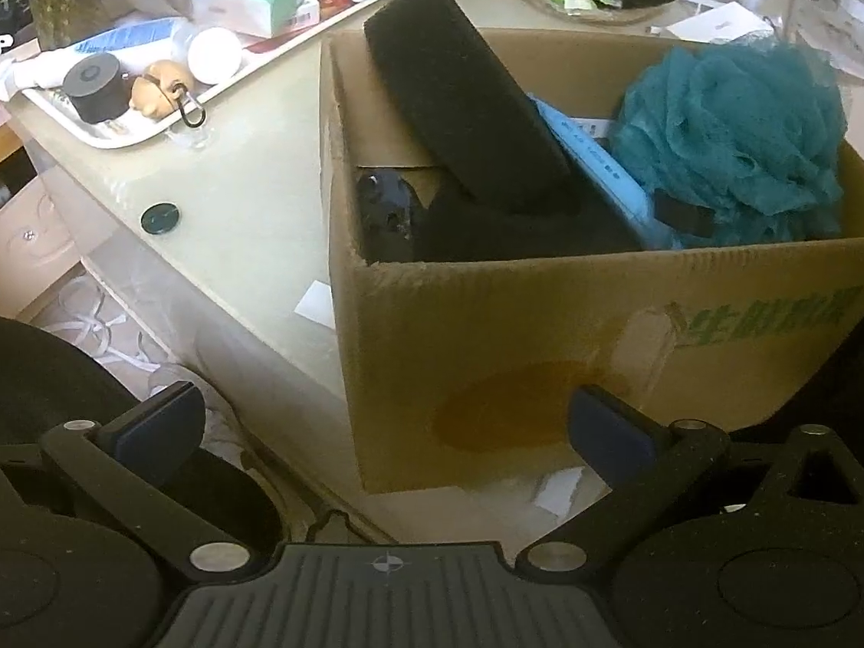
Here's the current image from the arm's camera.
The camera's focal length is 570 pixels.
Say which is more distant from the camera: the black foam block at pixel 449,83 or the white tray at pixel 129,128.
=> The white tray.
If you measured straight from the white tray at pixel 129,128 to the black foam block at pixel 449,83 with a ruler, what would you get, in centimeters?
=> 34.1 centimeters.
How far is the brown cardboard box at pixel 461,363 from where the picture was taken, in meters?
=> 0.188 meters.
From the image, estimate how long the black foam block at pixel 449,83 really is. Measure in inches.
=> 4.4 inches.
